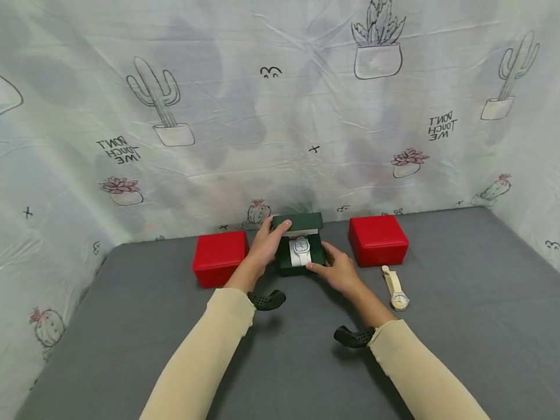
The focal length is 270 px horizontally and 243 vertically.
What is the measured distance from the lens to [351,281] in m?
0.482

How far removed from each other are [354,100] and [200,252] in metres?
0.444

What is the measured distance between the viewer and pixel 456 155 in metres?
0.577

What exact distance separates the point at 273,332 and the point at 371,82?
1.723 ft

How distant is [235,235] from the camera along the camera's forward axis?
2.022ft

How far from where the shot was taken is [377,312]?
1.418 ft

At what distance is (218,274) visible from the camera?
56.5cm

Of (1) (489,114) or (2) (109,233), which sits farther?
(2) (109,233)

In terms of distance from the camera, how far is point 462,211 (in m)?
0.724

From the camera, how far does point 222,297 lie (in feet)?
1.400

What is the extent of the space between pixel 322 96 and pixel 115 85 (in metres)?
0.332

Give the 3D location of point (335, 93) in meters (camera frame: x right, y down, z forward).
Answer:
(0.098, -0.228, 0.475)

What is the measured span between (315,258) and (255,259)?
0.171m

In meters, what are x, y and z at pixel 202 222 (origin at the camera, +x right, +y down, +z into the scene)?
(-0.192, 0.036, 0.696)

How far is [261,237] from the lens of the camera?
0.525 m

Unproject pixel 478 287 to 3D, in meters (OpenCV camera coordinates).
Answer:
(0.401, 0.175, 0.521)

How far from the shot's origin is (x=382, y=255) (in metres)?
0.562

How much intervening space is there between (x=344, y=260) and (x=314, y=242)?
11.7 centimetres

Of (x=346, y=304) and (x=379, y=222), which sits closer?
(x=346, y=304)

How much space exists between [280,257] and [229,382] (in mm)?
254
